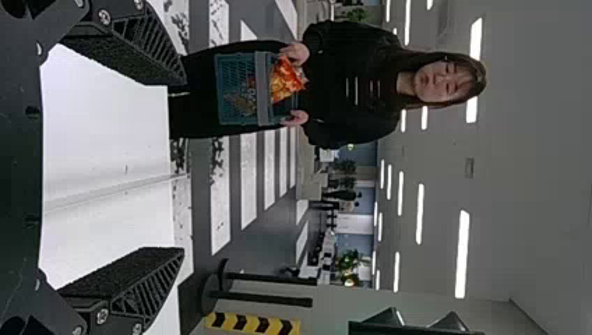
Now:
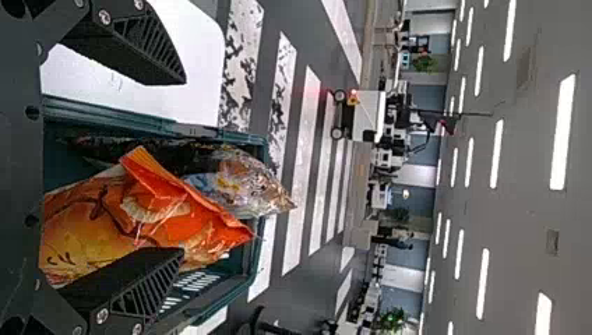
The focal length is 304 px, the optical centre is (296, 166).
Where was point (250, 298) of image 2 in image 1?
[214, 251]
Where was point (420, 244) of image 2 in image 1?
[368, 191]
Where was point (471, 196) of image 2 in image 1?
[407, 139]
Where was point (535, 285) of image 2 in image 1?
[457, 204]
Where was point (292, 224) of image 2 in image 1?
[245, 181]
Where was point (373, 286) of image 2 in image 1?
[329, 235]
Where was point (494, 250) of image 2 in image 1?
[428, 184]
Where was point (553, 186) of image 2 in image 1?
[469, 120]
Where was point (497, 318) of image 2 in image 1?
[432, 240]
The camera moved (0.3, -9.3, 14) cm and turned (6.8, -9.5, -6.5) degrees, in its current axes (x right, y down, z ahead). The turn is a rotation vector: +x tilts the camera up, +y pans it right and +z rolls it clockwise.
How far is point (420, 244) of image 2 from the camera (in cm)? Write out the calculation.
In image 1: (368, 191)
Lens distortion: small
Without the rotation = (368, 191) rotated by (-6.8, 9.5, 6.5) degrees = (420, 242)
Disparity in y = 242 - 244 = -2 px, too small to triangulate
Depth by eye ≈ 1390.5 cm
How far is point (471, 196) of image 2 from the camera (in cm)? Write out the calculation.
In image 1: (407, 139)
Lens distortion: small
Without the rotation = (407, 139) rotated by (-6.8, 9.5, 6.5) degrees = (469, 191)
Disparity in y = 191 - 196 = -5 px, too small to triangulate
Depth by eye ≈ 722.9 cm
